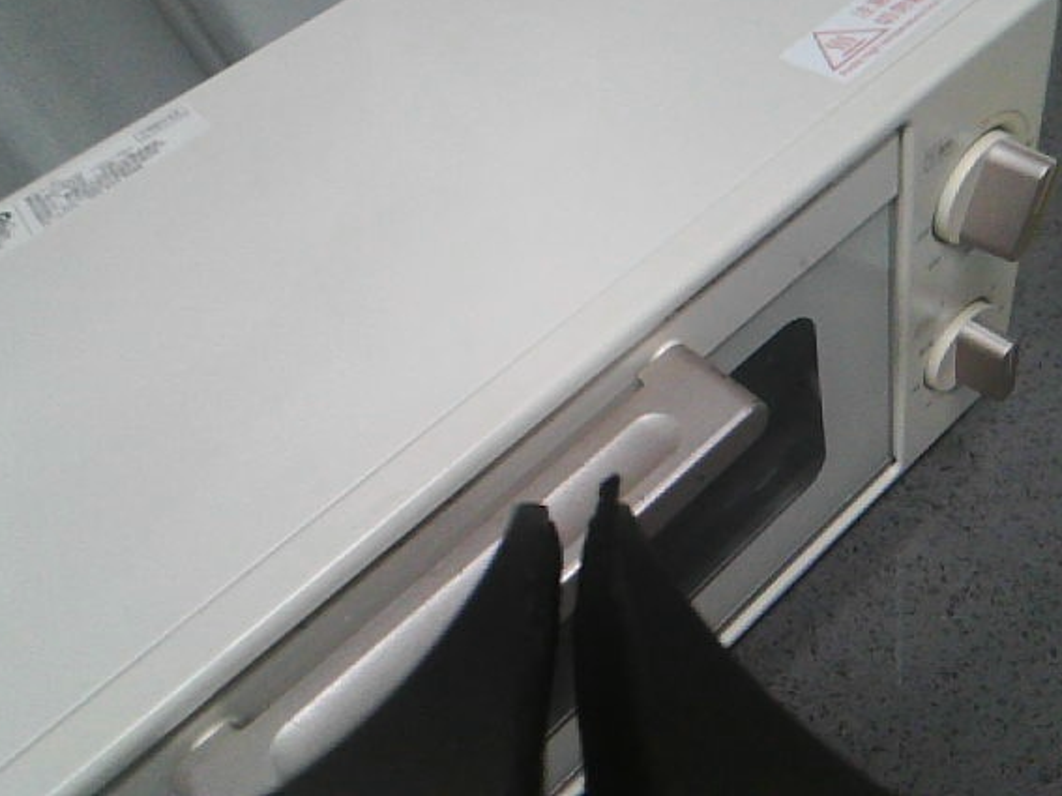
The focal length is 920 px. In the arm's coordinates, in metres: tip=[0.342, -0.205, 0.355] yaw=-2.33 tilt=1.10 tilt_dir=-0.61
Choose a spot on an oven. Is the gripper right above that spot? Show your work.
Oven: at (596, 201)
Going straight down, the gripper lands at: (623, 681)
Gap right in the picture ≈ -0.004 m
Gap up in the picture ≈ 0.115 m
Picture right, in the arm's axes = (cos(yaw), sin(yaw)) = (cos(-2.33), sin(-2.33)) = (-0.688, -0.725)
Picture up, in the arm's axes = (-sin(yaw), cos(yaw)) = (0.725, -0.688)
Move = gap right × picture right + gap up × picture up = -0.004 × (-0.688, -0.725) + 0.115 × (0.725, -0.688) = (0.086, -0.076) m
Goal = tip + move = (0.342, -0.205) + (0.086, -0.076) = (0.428, -0.281) m
Length of the move = √(0.086² + (-0.076)²) = 0.115 m
Lined up (within 0.02 m)? 0.115 ≥ 0.02, so no
